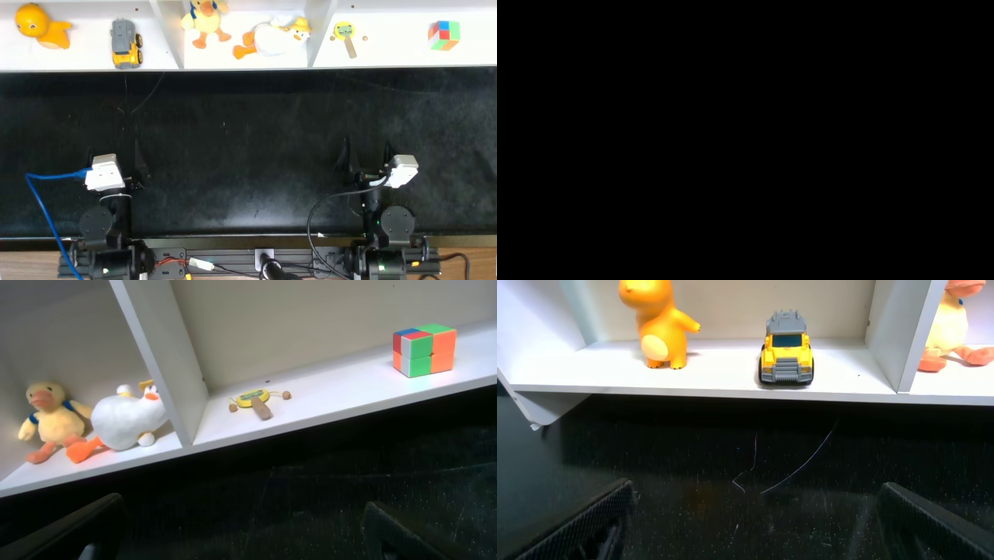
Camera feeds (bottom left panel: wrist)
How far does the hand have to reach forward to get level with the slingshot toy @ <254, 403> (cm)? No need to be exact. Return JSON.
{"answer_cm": 26}
